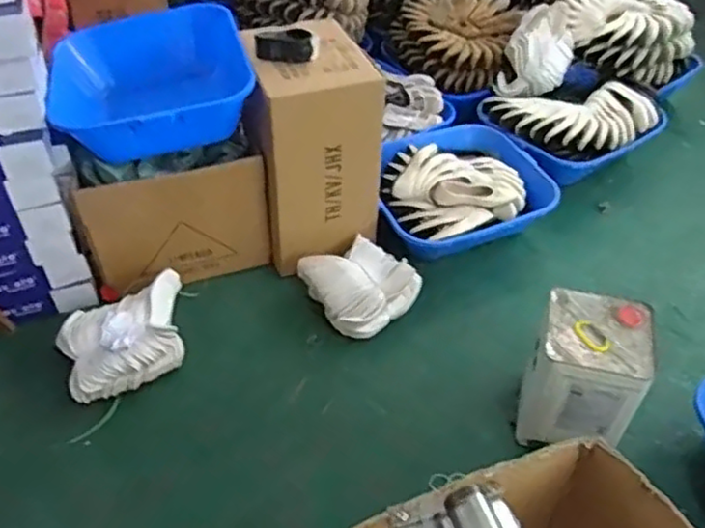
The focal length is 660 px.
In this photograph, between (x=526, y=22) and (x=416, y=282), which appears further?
(x=526, y=22)

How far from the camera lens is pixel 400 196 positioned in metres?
2.129

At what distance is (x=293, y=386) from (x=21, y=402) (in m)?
0.700

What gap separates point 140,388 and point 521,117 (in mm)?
1608

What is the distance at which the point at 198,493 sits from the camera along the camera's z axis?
1.630 meters

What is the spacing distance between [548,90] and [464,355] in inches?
51.78

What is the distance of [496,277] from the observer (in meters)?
2.127

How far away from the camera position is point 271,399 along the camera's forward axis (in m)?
1.763

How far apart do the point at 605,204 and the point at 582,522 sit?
1.484 m

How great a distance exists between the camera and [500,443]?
64.10 inches

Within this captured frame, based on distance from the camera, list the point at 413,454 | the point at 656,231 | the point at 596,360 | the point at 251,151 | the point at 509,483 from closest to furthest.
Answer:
the point at 509,483
the point at 596,360
the point at 413,454
the point at 251,151
the point at 656,231

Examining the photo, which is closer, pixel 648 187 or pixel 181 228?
pixel 181 228

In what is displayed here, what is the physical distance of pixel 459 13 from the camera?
109.41 inches

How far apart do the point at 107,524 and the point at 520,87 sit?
2094 millimetres

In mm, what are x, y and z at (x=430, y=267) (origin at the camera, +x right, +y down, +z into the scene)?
(246, 13, 2103)

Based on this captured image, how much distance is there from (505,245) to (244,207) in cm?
91.1

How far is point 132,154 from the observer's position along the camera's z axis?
1.761 metres

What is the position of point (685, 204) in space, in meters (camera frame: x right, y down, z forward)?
(1.203, -0.216, 2.398)

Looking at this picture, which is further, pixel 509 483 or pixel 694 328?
pixel 694 328

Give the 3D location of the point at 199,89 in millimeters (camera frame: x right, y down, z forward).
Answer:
(-472, -539, 2078)

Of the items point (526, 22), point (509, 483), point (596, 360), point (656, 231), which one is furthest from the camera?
point (526, 22)

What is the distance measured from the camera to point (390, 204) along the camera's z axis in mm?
2162

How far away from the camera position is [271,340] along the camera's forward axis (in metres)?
1.914
